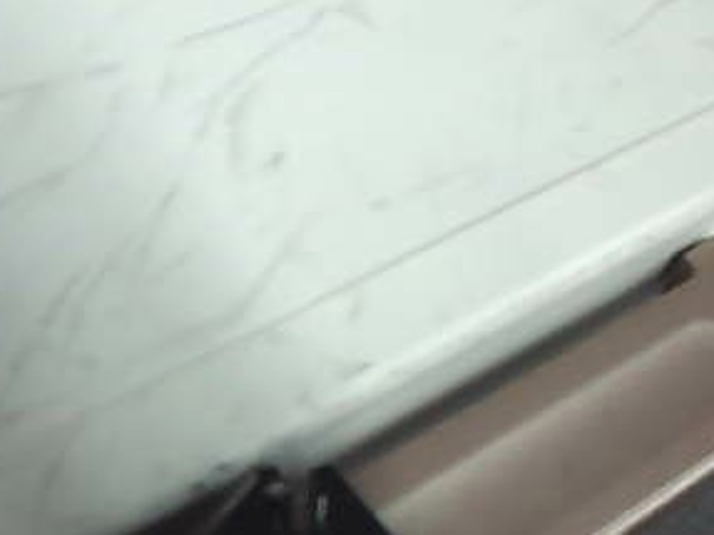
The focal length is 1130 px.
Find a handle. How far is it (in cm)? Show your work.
Pixel: (605, 431)
Endpoints: (565, 349), (668, 504)
Apparent span = √((668 − 565)² + (504 − 349)²) = 186 px
Actual span ≈ 2.4 cm
Depth = focal length × actual span / apparent span = 1130 × 2.4 / 186 = 14.6 cm
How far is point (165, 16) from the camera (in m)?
0.16
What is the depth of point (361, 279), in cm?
13.7
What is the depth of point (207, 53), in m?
0.15
